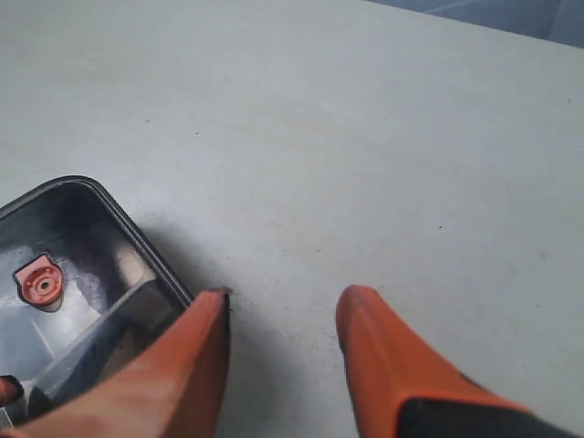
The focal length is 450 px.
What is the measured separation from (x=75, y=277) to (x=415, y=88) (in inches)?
14.51

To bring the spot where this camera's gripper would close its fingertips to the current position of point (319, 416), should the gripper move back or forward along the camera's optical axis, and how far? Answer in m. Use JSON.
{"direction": "forward", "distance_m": 0.215}

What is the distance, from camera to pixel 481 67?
437 millimetres

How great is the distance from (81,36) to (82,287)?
1.168ft

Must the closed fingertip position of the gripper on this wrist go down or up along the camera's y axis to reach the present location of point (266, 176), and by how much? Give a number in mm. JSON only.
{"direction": "up", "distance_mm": 53}

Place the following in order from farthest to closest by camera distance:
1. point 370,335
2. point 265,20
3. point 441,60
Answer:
point 265,20 > point 441,60 > point 370,335

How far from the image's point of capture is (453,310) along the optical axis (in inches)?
13.63

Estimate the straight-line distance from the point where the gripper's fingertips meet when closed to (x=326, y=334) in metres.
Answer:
0.253

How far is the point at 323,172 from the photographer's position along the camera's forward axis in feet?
1.396

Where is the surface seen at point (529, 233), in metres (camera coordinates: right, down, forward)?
(0.189, 0.027, 0.358)

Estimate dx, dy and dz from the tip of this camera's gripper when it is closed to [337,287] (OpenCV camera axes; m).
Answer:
(0.039, 0.042, 0.254)

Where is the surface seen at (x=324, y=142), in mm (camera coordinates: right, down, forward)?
(33, -55, 440)

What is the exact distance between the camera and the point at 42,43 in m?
0.609

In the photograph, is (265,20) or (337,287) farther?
(265,20)

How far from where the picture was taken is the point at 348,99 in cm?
45.7

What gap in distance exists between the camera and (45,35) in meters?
0.615

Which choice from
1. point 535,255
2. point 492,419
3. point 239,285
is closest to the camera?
point 492,419

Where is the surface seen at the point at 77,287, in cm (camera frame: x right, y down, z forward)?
(-19.5, 8.2, 41.4)

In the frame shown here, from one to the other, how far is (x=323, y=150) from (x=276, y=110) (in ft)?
0.238

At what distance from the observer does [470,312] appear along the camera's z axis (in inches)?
13.49

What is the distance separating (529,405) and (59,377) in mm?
340

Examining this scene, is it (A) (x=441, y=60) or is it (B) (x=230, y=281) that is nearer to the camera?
(B) (x=230, y=281)

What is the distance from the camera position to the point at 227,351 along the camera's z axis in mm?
114

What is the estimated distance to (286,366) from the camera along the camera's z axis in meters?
0.356

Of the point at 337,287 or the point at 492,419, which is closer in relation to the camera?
the point at 492,419

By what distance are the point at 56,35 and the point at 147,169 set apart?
285 millimetres

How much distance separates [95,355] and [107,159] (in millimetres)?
220
